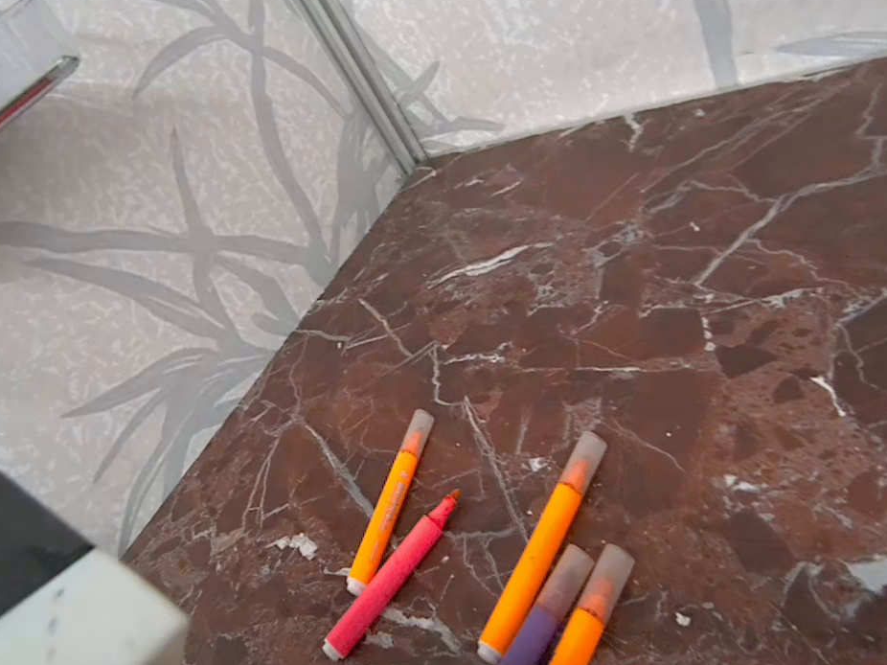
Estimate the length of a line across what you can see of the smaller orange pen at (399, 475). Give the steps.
True span: about 13.4 cm
Edge pixels: (354, 594), (425, 411)
Span in pixels = sqrt((425 - 354)^2 + (594 - 411)^2) = 196 px
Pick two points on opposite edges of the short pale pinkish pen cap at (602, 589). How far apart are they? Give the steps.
True span: about 3.3 cm
Edge pixels: (591, 613), (622, 550)
Span in pixels = sqrt((622 - 591)^2 + (613 - 550)^2) = 70 px
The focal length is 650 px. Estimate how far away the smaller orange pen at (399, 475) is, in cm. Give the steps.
Depth = focal length * true span / span in pixels = 650 * 13.4 / 196 = 44.4 cm
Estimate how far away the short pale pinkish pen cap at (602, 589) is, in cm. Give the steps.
Depth = focal length * true span / span in pixels = 650 * 3.3 / 70 = 30.6 cm
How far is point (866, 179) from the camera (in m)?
0.40
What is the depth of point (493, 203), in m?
0.65
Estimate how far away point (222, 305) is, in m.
0.74
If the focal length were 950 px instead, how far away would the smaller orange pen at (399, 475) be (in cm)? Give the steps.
Depth = focal length * true span / span in pixels = 950 * 13.4 / 196 = 64.9 cm
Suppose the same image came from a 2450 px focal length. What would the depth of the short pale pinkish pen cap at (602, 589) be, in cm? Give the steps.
Depth = focal length * true span / span in pixels = 2450 * 3.3 / 70 = 115.5 cm
